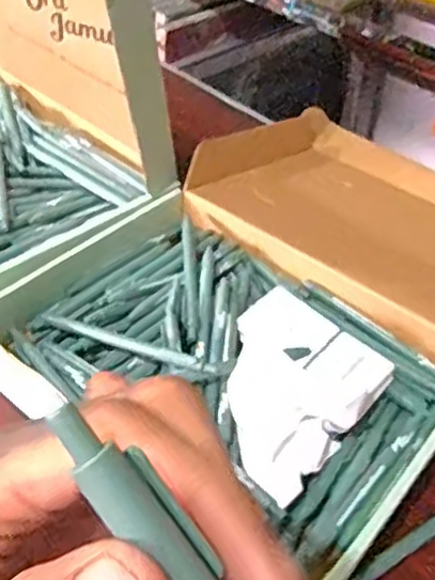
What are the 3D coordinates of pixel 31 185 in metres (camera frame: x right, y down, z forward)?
(-0.178, -0.100, 0.659)

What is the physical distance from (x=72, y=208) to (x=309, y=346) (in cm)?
25.2

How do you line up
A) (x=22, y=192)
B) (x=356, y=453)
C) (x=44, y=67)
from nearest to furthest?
(x=356, y=453)
(x=22, y=192)
(x=44, y=67)

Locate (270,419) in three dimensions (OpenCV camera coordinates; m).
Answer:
(0.036, 0.090, 0.511)

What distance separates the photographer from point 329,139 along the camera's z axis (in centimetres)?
84.3

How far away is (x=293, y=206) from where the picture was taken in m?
0.717

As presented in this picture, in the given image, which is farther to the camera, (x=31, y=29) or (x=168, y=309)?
(x=31, y=29)

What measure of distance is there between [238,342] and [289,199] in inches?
8.72

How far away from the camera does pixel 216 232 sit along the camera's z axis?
653 mm

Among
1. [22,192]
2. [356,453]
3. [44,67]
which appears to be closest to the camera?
[356,453]

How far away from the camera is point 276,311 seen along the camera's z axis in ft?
1.891

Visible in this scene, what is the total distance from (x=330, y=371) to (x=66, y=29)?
0.369 m

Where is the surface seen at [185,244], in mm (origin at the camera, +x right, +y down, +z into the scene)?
(-29, -42, 636)

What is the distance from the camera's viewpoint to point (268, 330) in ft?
1.848

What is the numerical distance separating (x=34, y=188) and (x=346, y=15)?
563 millimetres

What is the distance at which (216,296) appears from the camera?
1.914ft

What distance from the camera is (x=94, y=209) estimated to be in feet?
2.127

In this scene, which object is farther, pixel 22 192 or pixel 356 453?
pixel 22 192

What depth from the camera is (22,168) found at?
67.4 cm

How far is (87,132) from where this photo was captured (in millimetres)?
727

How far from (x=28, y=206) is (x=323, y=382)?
0.304 m

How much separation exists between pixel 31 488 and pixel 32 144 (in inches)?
23.08

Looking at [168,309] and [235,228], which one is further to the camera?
[235,228]
